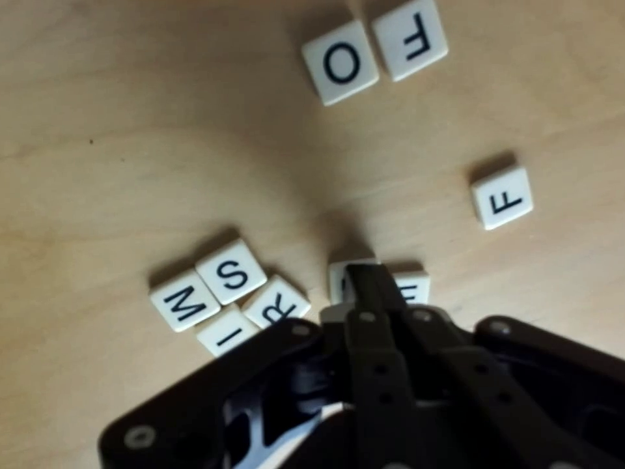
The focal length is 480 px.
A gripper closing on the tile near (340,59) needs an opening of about 0.019m.
